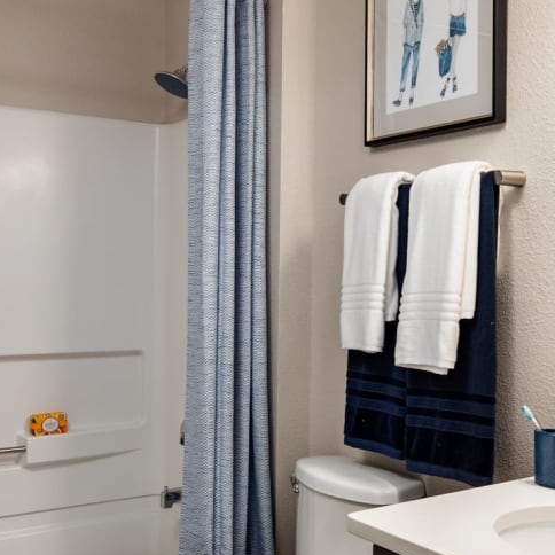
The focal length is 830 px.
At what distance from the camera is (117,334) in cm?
309

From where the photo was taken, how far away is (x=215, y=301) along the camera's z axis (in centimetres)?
238

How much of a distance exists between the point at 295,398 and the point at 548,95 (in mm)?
1180

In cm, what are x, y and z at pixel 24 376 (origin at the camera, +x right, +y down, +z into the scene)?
(-85, 35, 294)

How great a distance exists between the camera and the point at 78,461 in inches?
117

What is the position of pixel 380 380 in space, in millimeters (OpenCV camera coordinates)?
(255, 255, 2024)

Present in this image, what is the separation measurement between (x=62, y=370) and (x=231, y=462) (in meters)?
0.91

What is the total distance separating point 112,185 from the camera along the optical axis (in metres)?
3.10

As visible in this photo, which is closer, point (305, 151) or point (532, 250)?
point (532, 250)

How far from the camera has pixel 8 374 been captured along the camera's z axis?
2915 mm

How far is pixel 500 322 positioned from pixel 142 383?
65.4 inches

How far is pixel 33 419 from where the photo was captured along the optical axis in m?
2.93

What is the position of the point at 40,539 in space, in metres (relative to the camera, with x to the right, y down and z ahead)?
(-0.80, 0.90, 2.89)

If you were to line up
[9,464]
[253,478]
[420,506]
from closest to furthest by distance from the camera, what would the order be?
[420,506]
[253,478]
[9,464]

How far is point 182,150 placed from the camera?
3.10m

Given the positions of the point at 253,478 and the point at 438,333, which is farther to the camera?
the point at 253,478

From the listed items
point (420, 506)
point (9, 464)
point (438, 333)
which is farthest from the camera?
point (9, 464)

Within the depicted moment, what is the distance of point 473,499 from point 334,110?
4.49 feet

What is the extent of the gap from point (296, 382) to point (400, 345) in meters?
0.71

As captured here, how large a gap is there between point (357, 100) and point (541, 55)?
2.25 ft

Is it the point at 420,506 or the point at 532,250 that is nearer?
the point at 420,506

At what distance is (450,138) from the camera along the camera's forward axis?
80.5 inches

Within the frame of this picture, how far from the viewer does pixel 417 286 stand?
182cm
